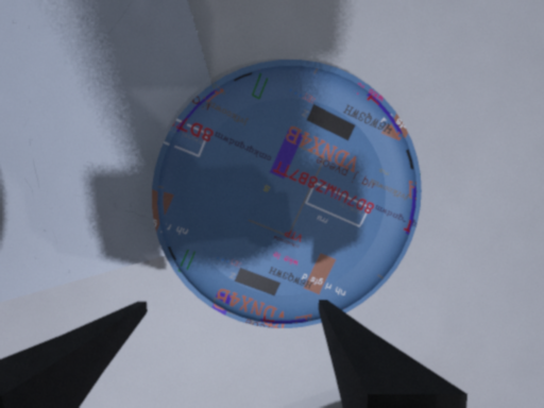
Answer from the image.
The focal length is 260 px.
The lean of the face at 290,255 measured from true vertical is 90 deg.
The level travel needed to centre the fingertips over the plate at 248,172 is 5.3 cm.
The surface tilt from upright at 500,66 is 90 deg.
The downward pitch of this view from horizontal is 78 deg.
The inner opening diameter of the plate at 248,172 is 13.7 cm.
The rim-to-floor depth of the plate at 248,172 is 0.9 cm.
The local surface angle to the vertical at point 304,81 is 63 deg.
